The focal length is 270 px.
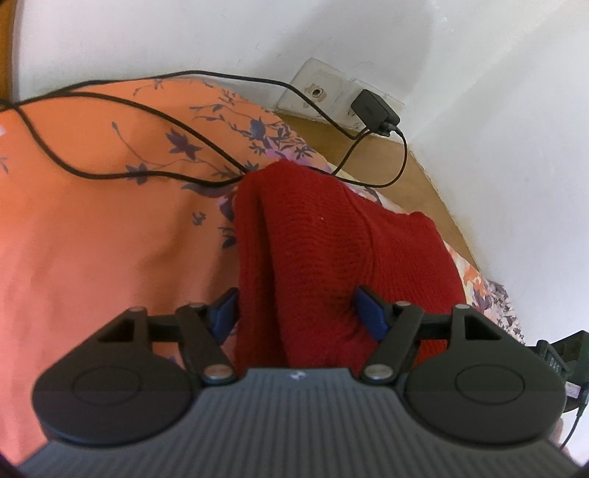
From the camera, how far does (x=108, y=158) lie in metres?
0.170

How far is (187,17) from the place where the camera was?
0.186 metres

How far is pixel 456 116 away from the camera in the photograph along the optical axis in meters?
0.536

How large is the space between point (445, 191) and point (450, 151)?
0.099m

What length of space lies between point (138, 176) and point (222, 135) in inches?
3.89

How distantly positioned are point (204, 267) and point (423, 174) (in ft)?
1.927

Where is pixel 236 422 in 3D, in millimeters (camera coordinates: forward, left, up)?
(44, 13, -39)

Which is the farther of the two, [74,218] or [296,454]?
[74,218]

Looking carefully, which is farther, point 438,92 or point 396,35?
point 438,92

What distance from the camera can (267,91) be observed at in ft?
1.071

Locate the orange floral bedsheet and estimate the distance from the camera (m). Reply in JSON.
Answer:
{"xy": [92, 228], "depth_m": 0.144}

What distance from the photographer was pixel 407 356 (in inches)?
2.70

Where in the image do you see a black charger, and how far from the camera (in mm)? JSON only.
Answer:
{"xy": [373, 110], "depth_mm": 379}

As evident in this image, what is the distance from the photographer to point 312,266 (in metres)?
0.139

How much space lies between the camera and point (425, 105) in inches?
19.92

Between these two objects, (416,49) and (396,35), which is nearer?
(396,35)

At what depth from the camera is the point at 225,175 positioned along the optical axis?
0.238 m

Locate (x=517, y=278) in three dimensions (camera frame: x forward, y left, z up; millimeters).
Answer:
(474, -497, -112)

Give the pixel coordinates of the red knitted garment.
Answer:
(331,257)

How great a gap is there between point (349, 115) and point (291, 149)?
18.8 centimetres
